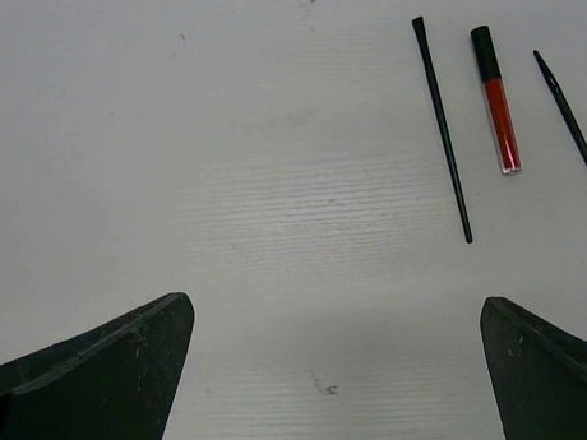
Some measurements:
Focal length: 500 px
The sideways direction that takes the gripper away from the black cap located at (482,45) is left.
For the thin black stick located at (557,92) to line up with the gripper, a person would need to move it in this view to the left.
